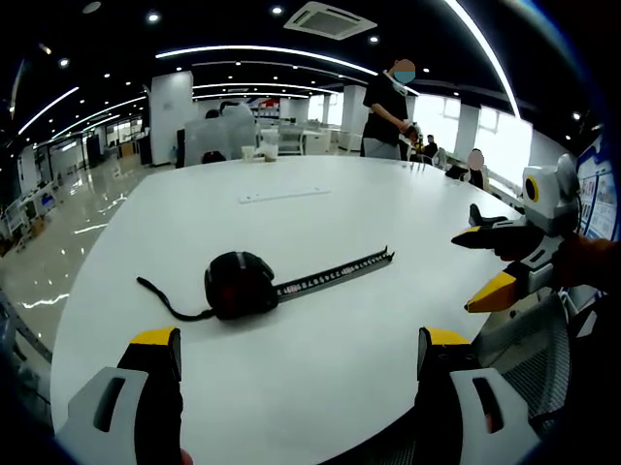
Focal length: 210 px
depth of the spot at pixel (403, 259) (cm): 38.5
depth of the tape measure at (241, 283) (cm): 21.3
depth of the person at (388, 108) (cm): 137.5
